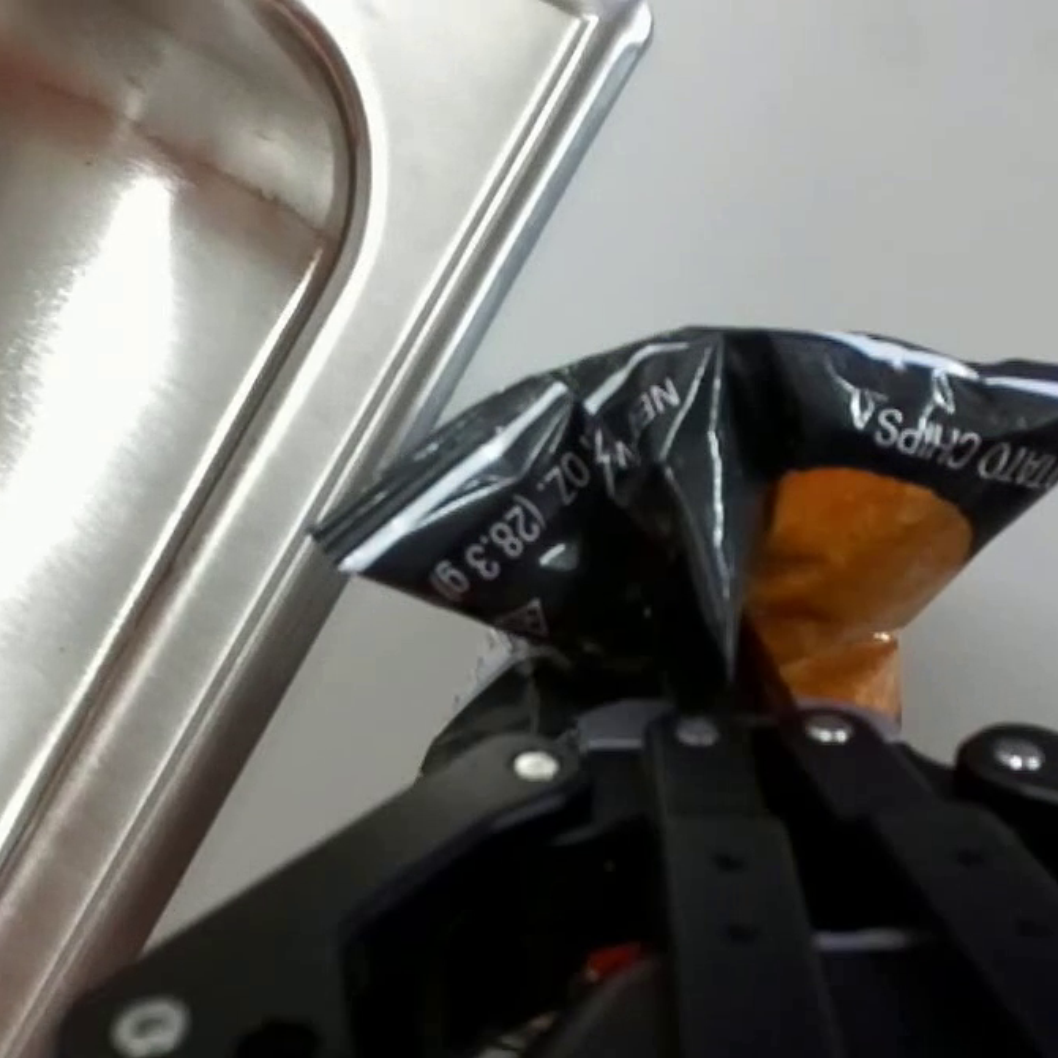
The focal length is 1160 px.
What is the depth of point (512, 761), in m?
0.12
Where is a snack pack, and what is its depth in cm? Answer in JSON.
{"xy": [725, 476], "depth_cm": 13.9}
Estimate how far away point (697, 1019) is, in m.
0.08
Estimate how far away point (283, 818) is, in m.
0.24
